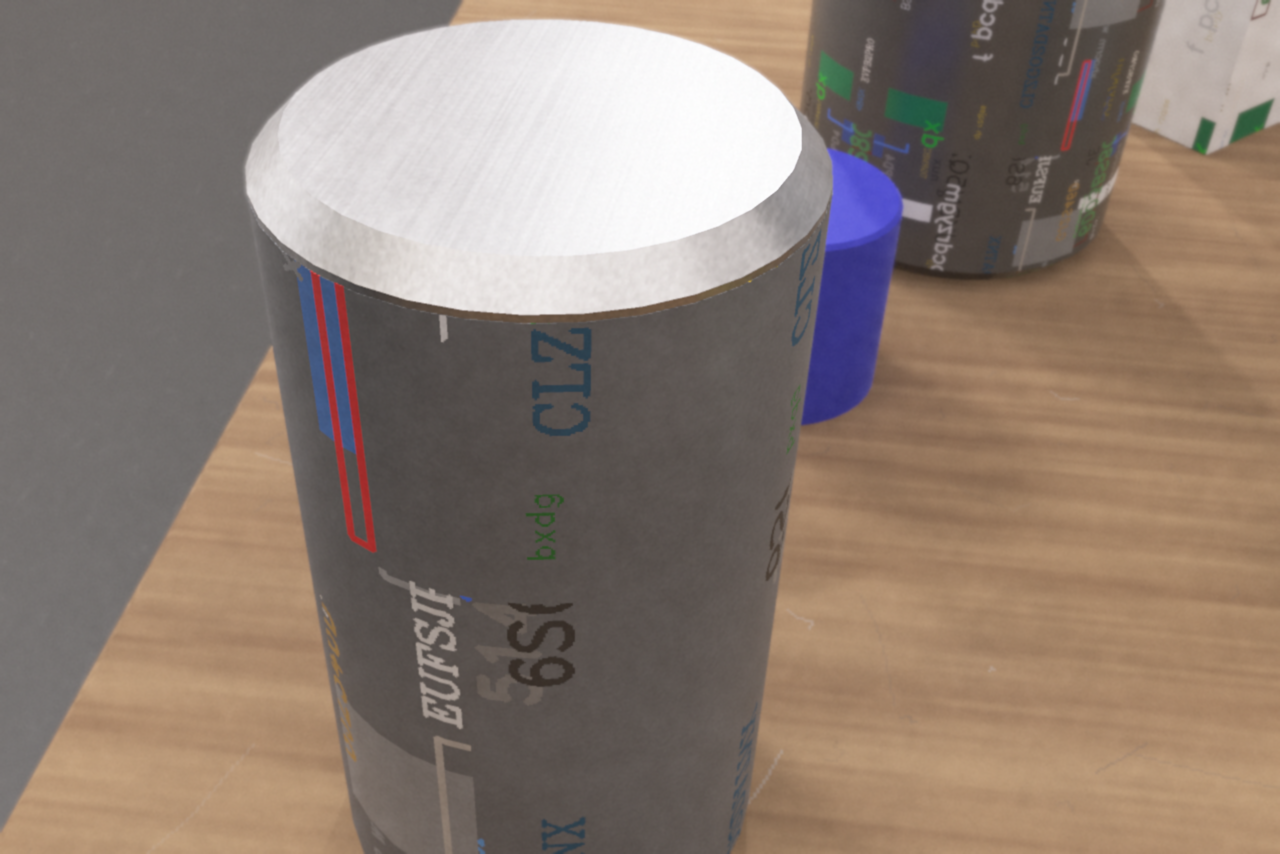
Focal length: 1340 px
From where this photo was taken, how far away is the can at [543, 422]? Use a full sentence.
The depth of the can at [543, 422] is 0.135 m.

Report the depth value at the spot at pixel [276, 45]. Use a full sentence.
The range from the camera to the spot at pixel [276, 45] is 2.128 m.

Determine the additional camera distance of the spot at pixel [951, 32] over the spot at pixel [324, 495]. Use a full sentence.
The distance from the camera to the spot at pixel [951, 32] exceeds that to the spot at pixel [324, 495] by 0.155 m.

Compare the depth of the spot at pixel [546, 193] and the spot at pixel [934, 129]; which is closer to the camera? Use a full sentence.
Between the spot at pixel [546, 193] and the spot at pixel [934, 129], the one more in the foreground is the spot at pixel [546, 193].

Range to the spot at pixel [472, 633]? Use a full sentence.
Along the camera's viewing axis, the spot at pixel [472, 633] is 0.155 m out.

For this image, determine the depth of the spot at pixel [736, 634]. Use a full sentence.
The spot at pixel [736, 634] has a depth from the camera of 0.171 m.

